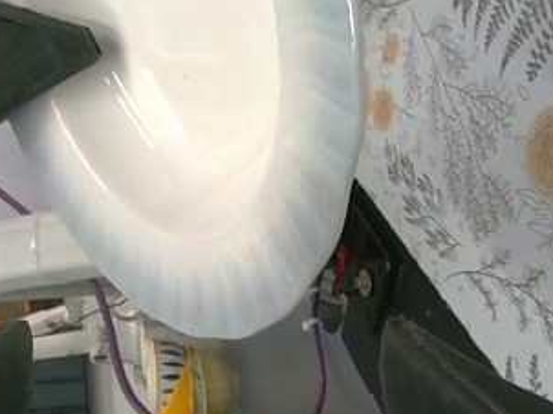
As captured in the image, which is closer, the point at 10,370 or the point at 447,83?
the point at 10,370

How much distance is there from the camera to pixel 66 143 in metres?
0.247

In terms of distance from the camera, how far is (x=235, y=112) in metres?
0.210

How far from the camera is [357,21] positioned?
0.424ft

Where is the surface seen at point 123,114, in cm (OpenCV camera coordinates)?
(-5.2, -3.1, 24.3)

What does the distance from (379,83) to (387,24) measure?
38mm

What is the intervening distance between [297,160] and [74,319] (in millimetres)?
1425

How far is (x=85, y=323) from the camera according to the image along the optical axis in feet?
4.934

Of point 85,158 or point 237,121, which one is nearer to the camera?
point 237,121

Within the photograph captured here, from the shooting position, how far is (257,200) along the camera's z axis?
0.575 ft

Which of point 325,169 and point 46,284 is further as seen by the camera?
point 46,284

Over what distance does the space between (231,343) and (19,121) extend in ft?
2.415

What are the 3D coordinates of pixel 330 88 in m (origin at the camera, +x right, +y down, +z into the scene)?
(0.010, -0.022, 0.138)

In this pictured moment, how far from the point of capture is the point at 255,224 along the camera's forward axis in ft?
0.578

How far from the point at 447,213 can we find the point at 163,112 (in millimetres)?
222

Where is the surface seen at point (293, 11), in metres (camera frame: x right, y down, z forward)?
(0.003, -0.037, 0.138)

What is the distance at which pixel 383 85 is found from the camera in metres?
0.483

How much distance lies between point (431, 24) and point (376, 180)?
4.57 inches

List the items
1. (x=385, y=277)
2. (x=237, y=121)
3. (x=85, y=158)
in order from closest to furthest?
1. (x=237, y=121)
2. (x=85, y=158)
3. (x=385, y=277)

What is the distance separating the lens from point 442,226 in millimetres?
415

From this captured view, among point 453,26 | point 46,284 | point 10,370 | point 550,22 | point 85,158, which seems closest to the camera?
point 10,370

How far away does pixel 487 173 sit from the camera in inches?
14.56

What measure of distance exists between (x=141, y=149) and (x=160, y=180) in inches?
0.62
